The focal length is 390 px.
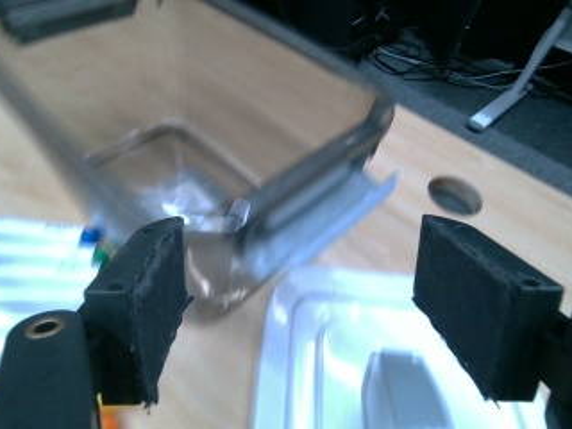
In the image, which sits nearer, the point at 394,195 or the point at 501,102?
the point at 394,195

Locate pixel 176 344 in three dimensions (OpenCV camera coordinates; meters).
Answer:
(-0.069, 0.082, 0.241)

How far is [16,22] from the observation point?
24.2cm

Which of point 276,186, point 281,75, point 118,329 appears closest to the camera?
point 118,329

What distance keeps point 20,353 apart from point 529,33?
88.75 inches

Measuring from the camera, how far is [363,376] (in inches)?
9.49

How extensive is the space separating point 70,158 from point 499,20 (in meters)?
2.119

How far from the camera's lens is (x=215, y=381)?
0.755ft

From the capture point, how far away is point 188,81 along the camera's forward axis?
339mm

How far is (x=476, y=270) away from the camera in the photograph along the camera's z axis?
77 millimetres

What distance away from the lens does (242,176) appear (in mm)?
340

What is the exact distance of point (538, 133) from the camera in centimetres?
159.4

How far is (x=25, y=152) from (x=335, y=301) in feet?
0.950

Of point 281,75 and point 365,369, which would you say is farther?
point 281,75

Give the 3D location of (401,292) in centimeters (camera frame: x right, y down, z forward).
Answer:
(8.1, 5.5, 27.8)

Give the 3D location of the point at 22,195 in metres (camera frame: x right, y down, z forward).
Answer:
(-0.209, -0.015, 0.296)

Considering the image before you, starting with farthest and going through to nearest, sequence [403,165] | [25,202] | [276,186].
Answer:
[403,165] > [25,202] > [276,186]

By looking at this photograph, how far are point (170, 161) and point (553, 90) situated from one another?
6.512 feet

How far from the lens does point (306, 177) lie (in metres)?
0.169

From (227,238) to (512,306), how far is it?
0.103m

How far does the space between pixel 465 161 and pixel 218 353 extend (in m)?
0.303

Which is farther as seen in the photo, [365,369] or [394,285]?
[394,285]

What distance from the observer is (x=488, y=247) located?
0.264 feet
